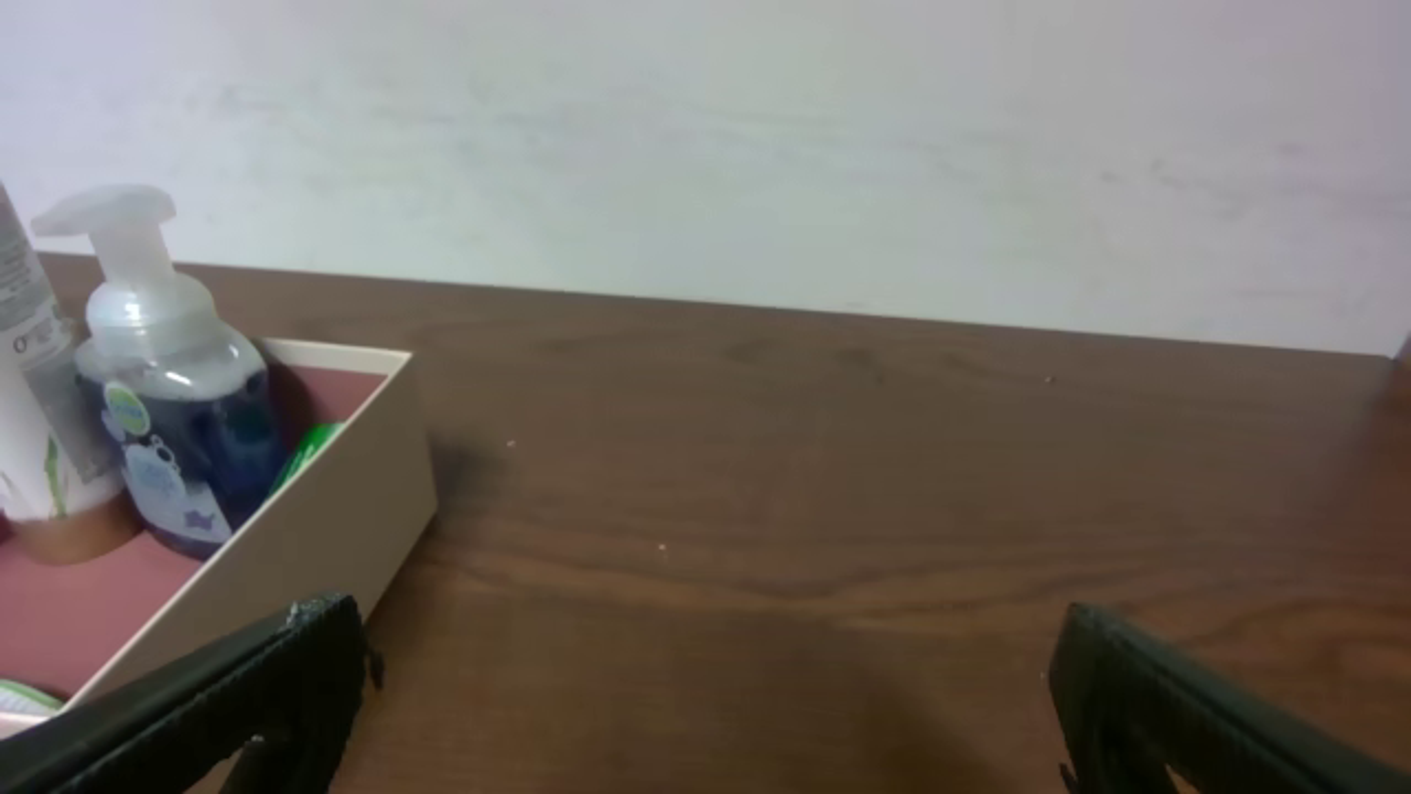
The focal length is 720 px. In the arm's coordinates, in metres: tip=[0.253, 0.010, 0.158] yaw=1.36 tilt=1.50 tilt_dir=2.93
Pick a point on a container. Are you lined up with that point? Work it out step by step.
Container: pixel (331, 517)
Spot straight below the gripper: below the image
Error right in the image ≈ -0.137 m
Error up in the image ≈ 0.145 m
Image right, in the arm's axes = (cos(yaw), sin(yaw)) = (cos(1.36), sin(1.36)) = (0.209, 0.978)
Image up, in the arm's axes = (-sin(yaw), cos(yaw)) = (-0.978, 0.209)
Move = error right * image right + error up * image up = -0.137 * (0.209, 0.978) + 0.145 * (-0.978, 0.209) = (-0.170, -0.104) m
Target = tip + move = (0.253, 0.010) + (-0.170, -0.104) = (0.083, -0.094) m
Length of the move = sqrt((-0.170)^2 + (-0.104)^2) = 0.199 m
Lined up (within 0.02 m)? 0.199 >= 0.02, so no
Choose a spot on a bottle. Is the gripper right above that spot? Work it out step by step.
Bottle: pixel (173, 398)
Spot straight below the gripper: below the image
Error right in the image ≈ -0.204 m
Error up in the image ≈ 0.172 m
Image right, in the arm's axes = (cos(yaw), sin(yaw)) = (cos(1.36), sin(1.36)) = (0.209, 0.978)
Image up, in the arm's axes = (-sin(yaw), cos(yaw)) = (-0.978, 0.209)
Move = error right * image right + error up * image up = -0.204 * (0.209, 0.978) + 0.172 * (-0.978, 0.209) = (-0.211, -0.164) m
Target = tip + move = (0.253, 0.010) + (-0.211, -0.164) = (0.042, -0.154) m
Length of the move = sqrt((-0.211)^2 + (-0.164)^2) = 0.267 m
Lined up (within 0.02 m)? 0.267 >= 0.02, so no
